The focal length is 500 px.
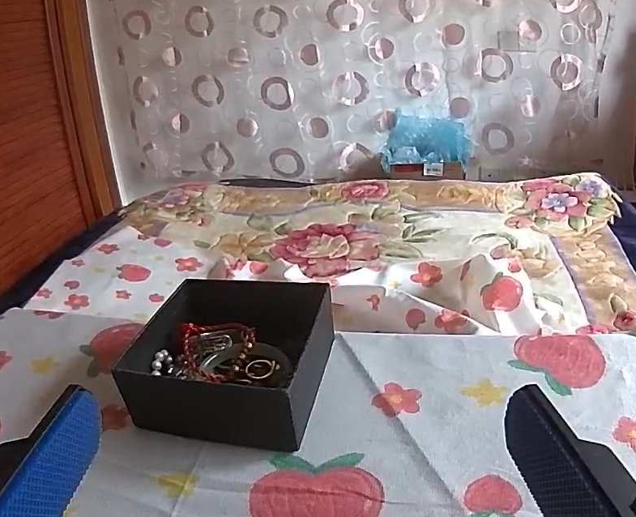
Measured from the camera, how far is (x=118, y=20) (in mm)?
2025

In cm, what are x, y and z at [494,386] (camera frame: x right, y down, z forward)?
(13.0, 9.4, 34.3)

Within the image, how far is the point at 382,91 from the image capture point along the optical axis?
2.046 meters

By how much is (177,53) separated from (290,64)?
0.534 meters

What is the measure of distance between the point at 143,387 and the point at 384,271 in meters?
0.765

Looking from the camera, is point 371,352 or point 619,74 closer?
point 371,352

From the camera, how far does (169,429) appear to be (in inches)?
12.80

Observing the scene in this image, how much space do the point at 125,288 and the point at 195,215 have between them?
16.83 inches

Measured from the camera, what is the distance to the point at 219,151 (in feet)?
7.422

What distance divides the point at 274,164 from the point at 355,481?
6.758 feet

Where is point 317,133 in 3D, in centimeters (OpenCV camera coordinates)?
(-0.2, -55.1, 215.5)

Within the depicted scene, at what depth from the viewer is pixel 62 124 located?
1249 millimetres

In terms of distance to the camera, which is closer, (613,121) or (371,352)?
(371,352)

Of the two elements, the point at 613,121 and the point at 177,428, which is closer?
the point at 177,428

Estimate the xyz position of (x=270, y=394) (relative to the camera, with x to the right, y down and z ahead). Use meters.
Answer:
(-0.028, 0.080, 0.286)

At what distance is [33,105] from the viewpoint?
112.0cm

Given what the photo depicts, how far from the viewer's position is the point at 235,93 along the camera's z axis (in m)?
2.125

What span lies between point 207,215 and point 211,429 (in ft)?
3.749

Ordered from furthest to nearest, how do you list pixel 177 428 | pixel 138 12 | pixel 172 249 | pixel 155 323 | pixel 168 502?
pixel 138 12
pixel 172 249
pixel 155 323
pixel 177 428
pixel 168 502

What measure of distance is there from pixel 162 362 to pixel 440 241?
3.001 feet

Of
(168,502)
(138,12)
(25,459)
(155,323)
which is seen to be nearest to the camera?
(25,459)

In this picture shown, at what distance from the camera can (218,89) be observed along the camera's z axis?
6.969ft

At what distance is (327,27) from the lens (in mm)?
1937
